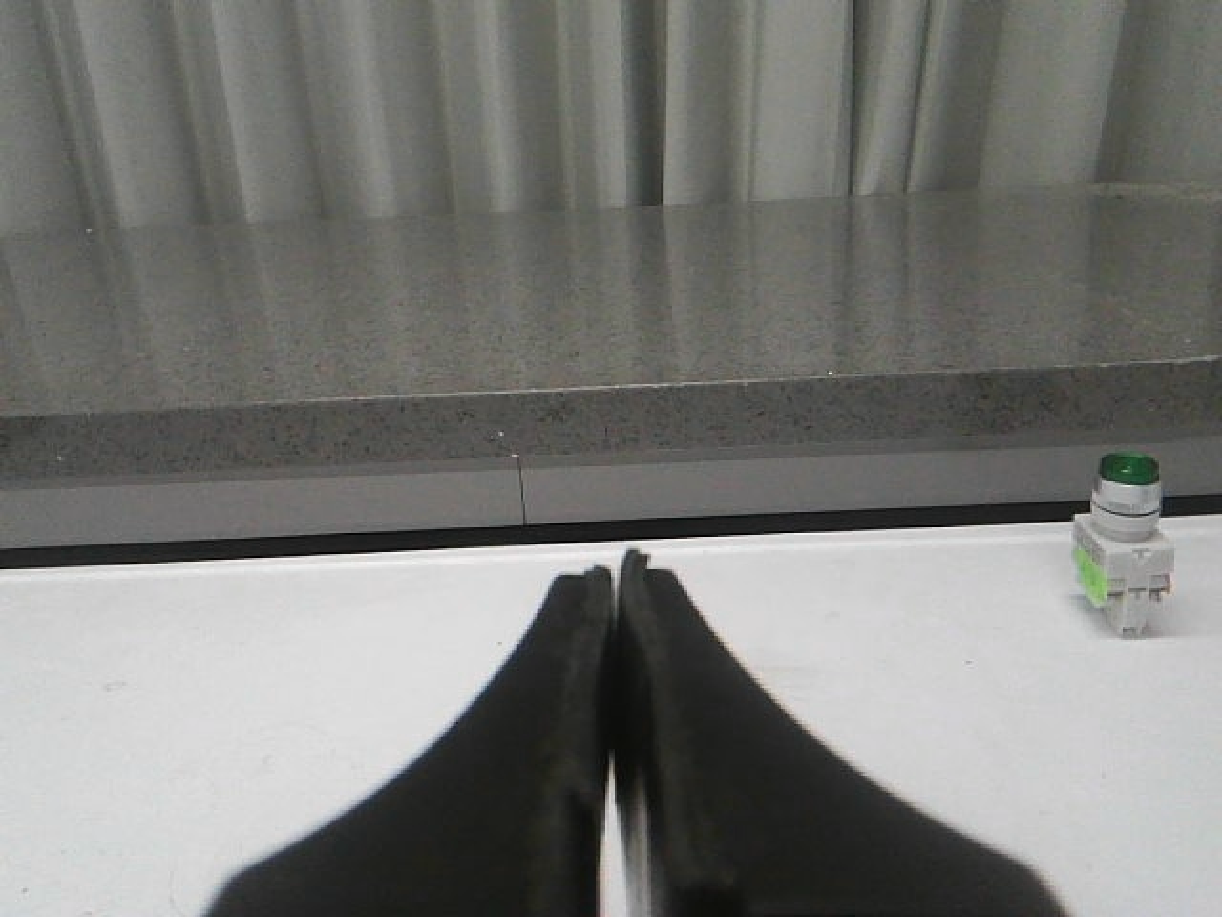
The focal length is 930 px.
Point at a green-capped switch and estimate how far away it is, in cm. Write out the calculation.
Location: (1125, 543)
Edge pixels: (1122, 451), (1122, 635)
Apparent span = 635 − 451 = 184 px
Physical span ≈ 8.4 cm
Depth = focal length × physical span / apparent span = 930 × 8.4 / 184 = 42.5 cm
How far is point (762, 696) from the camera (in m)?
0.09
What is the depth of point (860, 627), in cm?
45.4
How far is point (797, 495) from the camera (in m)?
0.55
